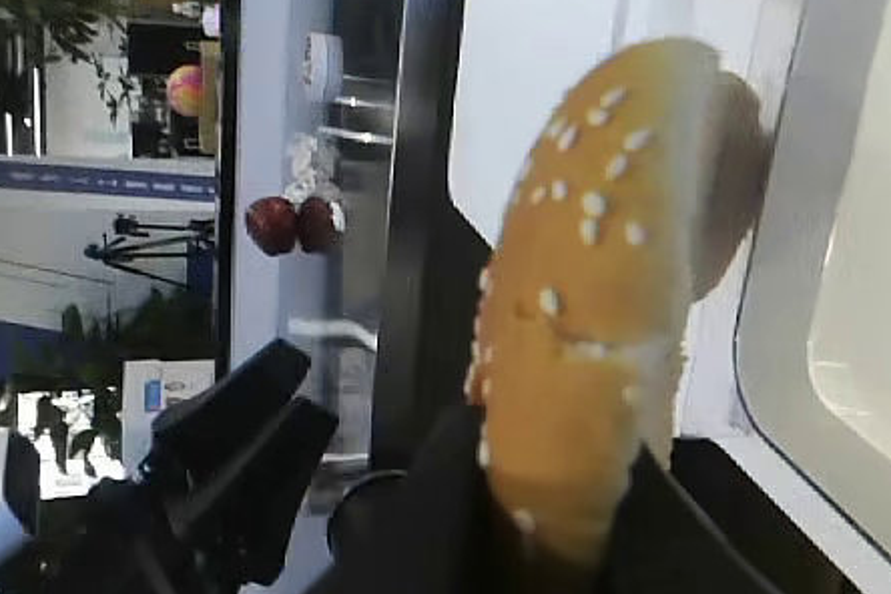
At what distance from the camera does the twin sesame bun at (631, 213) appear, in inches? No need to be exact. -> 4
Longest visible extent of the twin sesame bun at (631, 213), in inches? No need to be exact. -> 2
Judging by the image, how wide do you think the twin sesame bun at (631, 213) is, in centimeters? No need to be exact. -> 2
